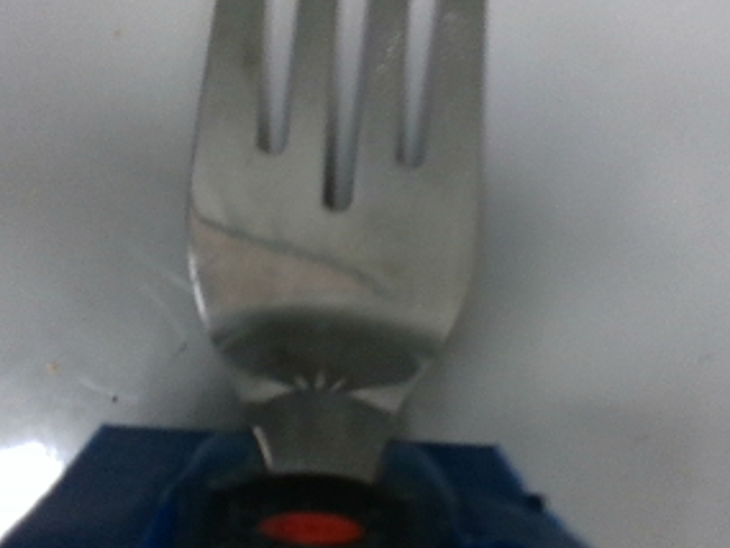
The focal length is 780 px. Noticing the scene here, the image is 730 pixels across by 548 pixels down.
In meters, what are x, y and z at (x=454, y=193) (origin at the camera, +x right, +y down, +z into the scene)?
(0.014, -0.012, 0.119)

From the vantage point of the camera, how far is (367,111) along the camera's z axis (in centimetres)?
12.0

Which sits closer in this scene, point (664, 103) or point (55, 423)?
point (55, 423)

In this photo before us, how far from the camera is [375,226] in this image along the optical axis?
0.377 ft

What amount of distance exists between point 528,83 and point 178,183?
59 mm

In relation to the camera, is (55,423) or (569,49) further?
(569,49)

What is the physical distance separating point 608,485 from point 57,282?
3.33 inches

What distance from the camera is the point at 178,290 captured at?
0.114 metres

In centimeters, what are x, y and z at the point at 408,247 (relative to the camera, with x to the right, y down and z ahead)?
(0.6, -0.4, 11.5)

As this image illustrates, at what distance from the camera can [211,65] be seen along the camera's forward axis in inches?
4.73

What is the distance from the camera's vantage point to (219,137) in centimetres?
11.7

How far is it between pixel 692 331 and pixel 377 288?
0.051 m

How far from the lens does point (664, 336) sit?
0.121 m

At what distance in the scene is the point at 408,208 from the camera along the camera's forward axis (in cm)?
11.6

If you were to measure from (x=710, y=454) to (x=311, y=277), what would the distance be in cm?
6.6

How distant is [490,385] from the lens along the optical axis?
11.6 centimetres

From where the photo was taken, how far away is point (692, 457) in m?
0.117

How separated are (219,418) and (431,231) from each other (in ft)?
0.133

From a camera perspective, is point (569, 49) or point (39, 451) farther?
point (569, 49)

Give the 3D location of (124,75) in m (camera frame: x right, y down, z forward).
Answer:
(-0.037, -0.030, 0.122)
